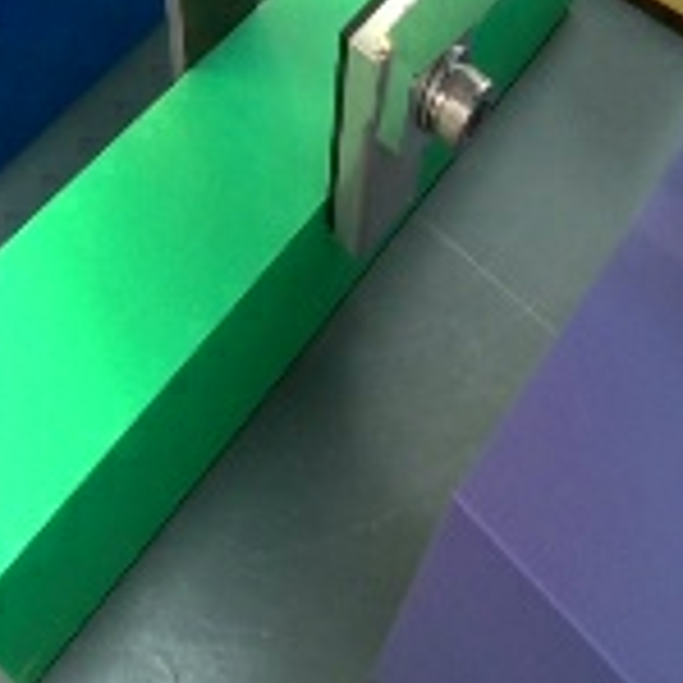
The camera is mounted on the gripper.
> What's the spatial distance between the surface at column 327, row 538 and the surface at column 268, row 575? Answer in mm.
roughly 13 mm
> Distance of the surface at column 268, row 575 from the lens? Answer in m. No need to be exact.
roughly 0.14 m
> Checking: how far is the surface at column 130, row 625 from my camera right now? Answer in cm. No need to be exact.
roughly 14 cm
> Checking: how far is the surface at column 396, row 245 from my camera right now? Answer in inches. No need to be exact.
roughly 7 in
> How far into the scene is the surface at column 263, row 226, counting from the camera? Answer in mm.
roughly 135 mm
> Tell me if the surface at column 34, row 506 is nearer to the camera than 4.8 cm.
no
